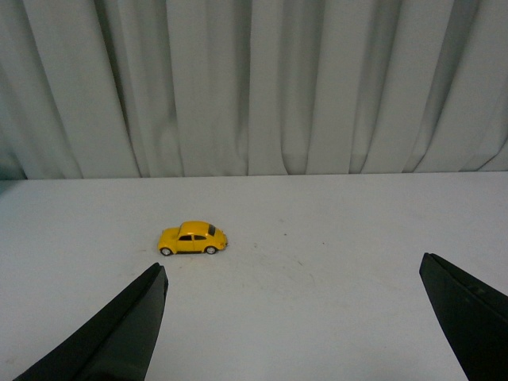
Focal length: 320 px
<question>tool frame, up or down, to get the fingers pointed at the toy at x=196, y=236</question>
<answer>Down.</answer>
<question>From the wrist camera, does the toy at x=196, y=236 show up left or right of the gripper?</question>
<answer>Left.</answer>
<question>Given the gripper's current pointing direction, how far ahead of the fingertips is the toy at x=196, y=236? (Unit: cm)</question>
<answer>29.0 cm.</answer>
